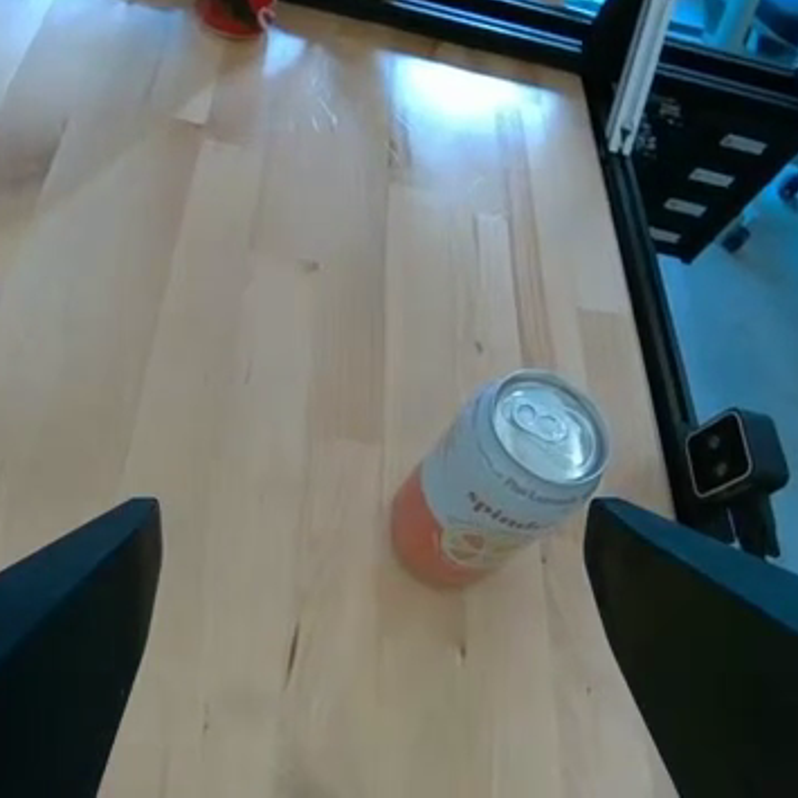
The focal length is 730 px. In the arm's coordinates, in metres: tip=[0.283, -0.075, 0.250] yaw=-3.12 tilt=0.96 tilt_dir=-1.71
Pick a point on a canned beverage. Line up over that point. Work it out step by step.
Canned beverage: at (511, 470)
Going straight down, the gripper lands at: (193, 763)
Error right in the picture: about 0.107 m
Error up in the picture: about 0.095 m
Picture right, in the arm's axes = (cos(yaw), sin(yaw)) = (cos(-3.12), sin(-3.12)) = (-1.000, -0.022)
Picture up, in the arm's axes = (-sin(yaw), cos(yaw)) = (0.022, -1.000)
Move = error right * picture right + error up * picture up = 0.107 * (-1.000, -0.022) + 0.095 * (0.022, -1.000) = (-0.105, -0.097) m
New position = tip + move = (0.283, -0.075) + (-0.105, -0.097) = (0.178, -0.172) m
Distance to move = sqrt((-0.105)^2 + (-0.097)^2) = 0.143 m
Lined up before moving (within 0.02 m)? 0.143 >= 0.02, so no
